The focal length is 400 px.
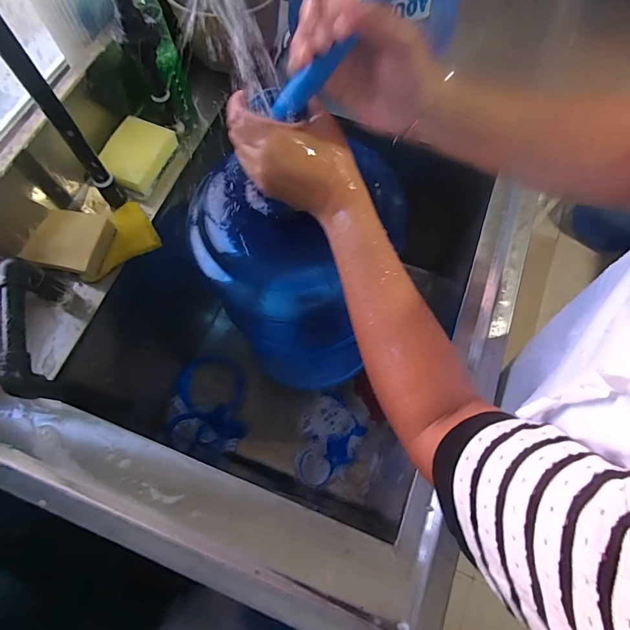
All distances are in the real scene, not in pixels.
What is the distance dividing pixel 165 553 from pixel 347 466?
0.415m

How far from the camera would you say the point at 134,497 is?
0.422 m

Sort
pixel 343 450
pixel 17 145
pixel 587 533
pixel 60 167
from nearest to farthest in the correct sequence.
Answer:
pixel 587 533 → pixel 17 145 → pixel 60 167 → pixel 343 450

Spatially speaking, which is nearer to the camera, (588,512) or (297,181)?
(588,512)

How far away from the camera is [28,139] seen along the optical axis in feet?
1.547

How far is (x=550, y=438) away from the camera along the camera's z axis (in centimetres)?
23.3

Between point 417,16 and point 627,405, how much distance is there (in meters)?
0.534

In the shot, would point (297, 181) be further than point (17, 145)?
No

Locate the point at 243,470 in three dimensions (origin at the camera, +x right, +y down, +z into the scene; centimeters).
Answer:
(-12.8, 27.8, 70.6)

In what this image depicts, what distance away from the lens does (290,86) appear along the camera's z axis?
307mm

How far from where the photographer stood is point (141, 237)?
52.6 cm

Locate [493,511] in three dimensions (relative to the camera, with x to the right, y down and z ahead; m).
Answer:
(0.100, 0.110, 0.221)

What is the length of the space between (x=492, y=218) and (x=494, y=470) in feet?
1.343

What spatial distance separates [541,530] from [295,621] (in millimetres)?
295

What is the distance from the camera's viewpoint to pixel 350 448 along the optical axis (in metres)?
0.766

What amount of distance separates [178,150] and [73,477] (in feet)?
1.496

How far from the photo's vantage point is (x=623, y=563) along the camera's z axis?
0.158 meters

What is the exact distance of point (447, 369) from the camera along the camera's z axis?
31.2 centimetres

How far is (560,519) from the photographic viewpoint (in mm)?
186

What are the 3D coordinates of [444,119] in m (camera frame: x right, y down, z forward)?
(0.106, -0.161, 0.325)

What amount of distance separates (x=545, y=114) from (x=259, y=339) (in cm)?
49.9

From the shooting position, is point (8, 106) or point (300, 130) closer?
point (300, 130)

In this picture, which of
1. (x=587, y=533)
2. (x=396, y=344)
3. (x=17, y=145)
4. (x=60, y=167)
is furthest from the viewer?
(x=60, y=167)
